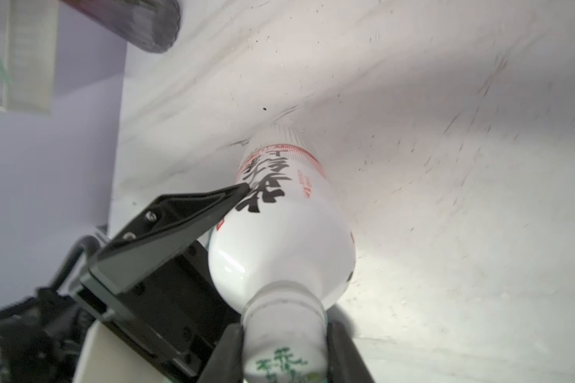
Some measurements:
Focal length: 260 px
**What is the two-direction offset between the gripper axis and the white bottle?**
Left by 0.1 cm and up by 1.6 cm

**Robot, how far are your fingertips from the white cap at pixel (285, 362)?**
1.6 cm

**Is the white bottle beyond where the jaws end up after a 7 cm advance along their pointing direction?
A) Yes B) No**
B

